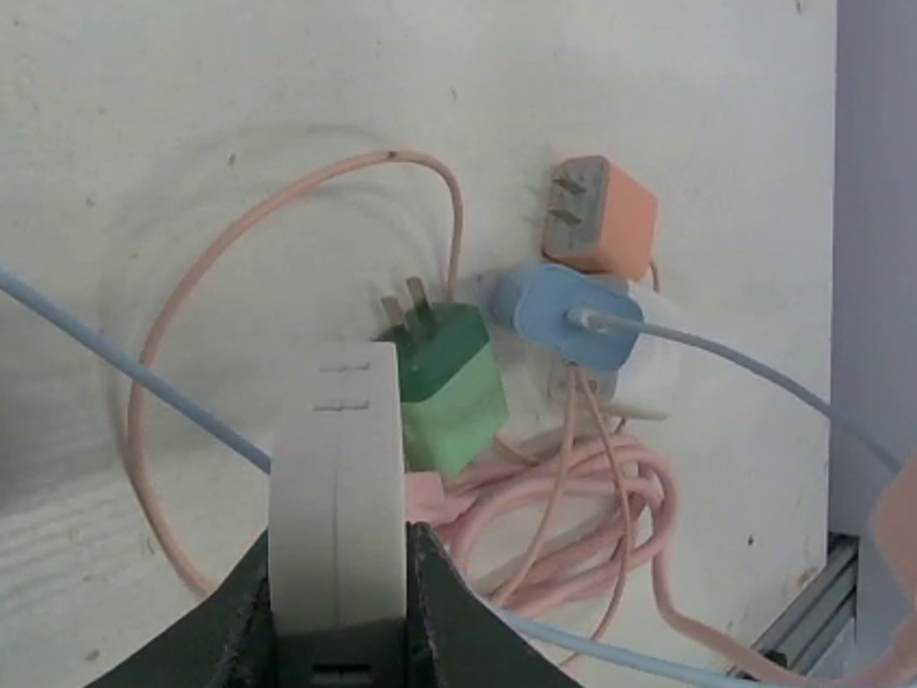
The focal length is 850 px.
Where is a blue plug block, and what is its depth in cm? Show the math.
Pixel: (535, 297)
Opposite edges: (554, 350), (579, 274)
Apparent span = √((579 - 554)² + (350 - 274)²) = 80 px
Real span ≈ 3.0 cm
Depth = focal length × real span / apparent span = 850 × 3.0 / 80 = 31.9 cm
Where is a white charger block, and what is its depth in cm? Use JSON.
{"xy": [636, 390], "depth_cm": 34.9}
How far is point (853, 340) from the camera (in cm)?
69.2
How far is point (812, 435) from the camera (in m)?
0.63
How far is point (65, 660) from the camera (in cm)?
20.3
